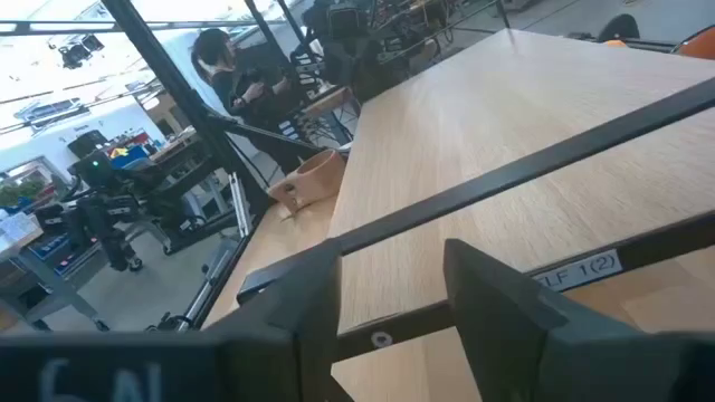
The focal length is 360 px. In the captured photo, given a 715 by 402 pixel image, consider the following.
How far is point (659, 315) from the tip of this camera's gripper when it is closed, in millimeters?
214

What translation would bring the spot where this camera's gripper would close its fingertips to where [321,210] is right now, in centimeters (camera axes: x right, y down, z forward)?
(-7.7, -0.2, 55.7)

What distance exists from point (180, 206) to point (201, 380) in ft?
3.26

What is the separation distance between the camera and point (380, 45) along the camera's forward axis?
1.907ft

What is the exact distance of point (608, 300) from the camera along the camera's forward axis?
24.5 centimetres

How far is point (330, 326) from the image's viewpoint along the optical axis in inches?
3.46

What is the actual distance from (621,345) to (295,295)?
1.97 inches

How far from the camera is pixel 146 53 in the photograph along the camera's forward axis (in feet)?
2.30

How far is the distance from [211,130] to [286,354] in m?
0.80

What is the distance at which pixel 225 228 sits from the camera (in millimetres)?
882

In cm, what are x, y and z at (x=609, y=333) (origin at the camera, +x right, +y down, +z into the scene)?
(3.9, 2.0, 5.6)

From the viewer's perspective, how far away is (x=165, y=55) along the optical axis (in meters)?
0.71

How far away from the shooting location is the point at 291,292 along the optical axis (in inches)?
2.70

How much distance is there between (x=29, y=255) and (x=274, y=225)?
3.69 m

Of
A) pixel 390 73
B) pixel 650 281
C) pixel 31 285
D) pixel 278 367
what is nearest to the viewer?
pixel 278 367

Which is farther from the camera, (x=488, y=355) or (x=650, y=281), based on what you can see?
(x=650, y=281)

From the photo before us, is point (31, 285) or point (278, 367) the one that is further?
point (31, 285)

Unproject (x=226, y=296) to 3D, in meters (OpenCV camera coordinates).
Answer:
(-0.208, 0.150, 0.572)

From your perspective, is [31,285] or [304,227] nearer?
[304,227]

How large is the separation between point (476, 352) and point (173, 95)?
807 millimetres

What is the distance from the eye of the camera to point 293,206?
0.72 metres

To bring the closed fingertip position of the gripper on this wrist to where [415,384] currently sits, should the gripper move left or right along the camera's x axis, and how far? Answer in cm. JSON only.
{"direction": "right", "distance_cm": 3.2}

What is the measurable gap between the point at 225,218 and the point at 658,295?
86.6 centimetres

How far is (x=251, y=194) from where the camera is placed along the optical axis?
32.80 inches

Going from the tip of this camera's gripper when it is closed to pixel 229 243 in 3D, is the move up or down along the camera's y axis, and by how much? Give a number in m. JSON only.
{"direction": "down", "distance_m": 0.072}

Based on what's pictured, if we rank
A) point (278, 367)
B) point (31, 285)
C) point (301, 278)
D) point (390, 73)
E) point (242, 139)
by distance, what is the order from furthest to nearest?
point (31, 285) → point (242, 139) → point (390, 73) → point (301, 278) → point (278, 367)

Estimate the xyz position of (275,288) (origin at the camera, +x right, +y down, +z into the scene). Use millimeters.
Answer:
(-16, 17, 71)
